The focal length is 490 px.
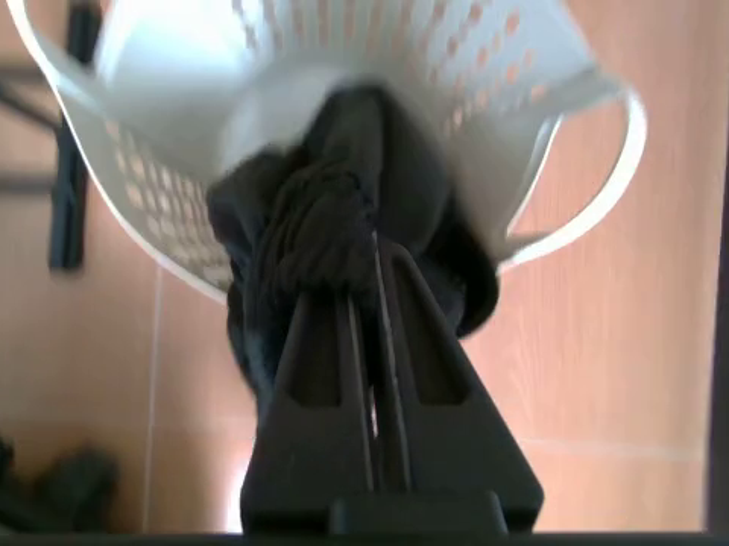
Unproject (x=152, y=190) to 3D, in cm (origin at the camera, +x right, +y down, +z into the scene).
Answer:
(-20.4, -8.0, 46.0)

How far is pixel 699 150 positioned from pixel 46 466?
1.062m

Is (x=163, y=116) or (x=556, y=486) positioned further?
(x=556, y=486)

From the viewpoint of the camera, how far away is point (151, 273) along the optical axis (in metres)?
0.701

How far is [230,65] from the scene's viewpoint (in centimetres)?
61.1

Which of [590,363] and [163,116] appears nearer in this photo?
[163,116]

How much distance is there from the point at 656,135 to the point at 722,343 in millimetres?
311

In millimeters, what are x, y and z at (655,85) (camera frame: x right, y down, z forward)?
(426, -276, 761)

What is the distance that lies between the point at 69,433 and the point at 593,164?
0.863m

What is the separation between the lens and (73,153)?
0.673 m

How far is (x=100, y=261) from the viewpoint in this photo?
697mm

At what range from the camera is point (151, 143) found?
49.2cm

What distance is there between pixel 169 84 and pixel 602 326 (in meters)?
0.660

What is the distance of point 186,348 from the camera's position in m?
0.703

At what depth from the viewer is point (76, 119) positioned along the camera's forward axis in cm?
36.8

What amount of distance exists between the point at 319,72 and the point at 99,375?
54.0 centimetres

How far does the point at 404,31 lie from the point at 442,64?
6.0 centimetres

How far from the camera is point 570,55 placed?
1.408 feet

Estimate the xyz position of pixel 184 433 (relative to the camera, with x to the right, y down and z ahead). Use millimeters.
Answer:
(-262, 233, 697)

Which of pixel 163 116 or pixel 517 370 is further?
pixel 517 370

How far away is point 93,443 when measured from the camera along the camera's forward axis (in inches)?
27.16
